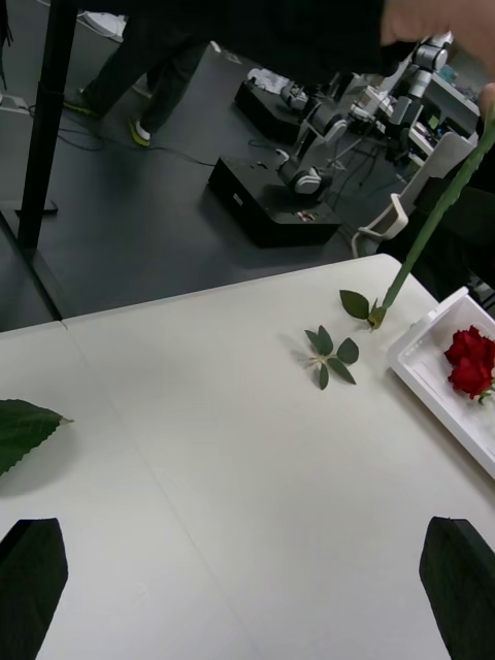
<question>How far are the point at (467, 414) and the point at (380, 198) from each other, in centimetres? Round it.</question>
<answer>354 cm</answer>
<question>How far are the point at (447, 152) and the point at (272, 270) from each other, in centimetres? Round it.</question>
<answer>96 cm</answer>
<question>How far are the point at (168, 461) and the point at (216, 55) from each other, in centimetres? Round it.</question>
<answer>510 cm</answer>
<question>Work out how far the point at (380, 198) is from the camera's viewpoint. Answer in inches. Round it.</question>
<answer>152 in</answer>
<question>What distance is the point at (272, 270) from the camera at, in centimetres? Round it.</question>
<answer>216 cm</answer>
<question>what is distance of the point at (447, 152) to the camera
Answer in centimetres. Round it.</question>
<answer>155 cm</answer>
